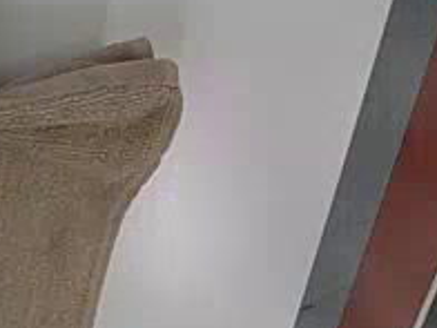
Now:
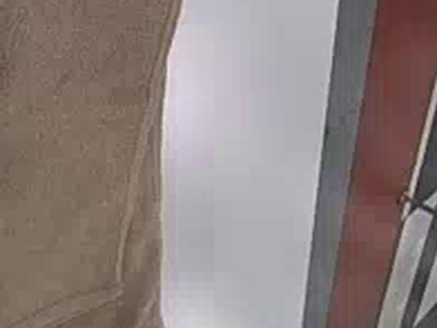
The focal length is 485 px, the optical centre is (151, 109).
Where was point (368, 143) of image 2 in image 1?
[355, 320]
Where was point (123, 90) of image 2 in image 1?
out of view
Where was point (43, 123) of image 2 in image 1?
out of view
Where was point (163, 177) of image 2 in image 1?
out of view
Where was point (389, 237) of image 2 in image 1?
out of view
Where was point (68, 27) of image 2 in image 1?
out of view
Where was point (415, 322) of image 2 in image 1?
out of view
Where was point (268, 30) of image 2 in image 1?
out of view
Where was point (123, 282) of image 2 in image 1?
out of view
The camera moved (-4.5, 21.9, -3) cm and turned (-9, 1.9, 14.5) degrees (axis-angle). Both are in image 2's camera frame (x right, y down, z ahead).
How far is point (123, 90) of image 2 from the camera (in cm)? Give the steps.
Match in image 1: out of view, so can't triangulate
Estimated depth: about 36.1 cm
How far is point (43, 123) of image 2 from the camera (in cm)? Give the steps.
Match in image 1: out of view, so can't triangulate
Estimated depth: about 33.5 cm
